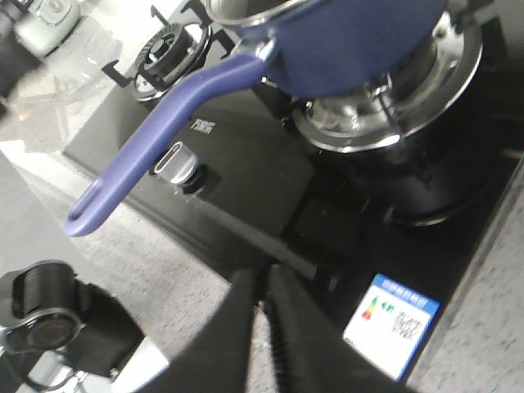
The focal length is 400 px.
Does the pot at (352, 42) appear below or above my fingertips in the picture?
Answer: above
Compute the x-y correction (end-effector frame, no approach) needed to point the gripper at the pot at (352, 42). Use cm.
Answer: 6.0 centimetres to the right, then 6.8 centimetres up
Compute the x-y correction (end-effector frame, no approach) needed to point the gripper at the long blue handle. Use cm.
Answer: 6.3 centimetres to the left, then 1.3 centimetres up
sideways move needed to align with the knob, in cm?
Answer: 9.6 centimetres to the left
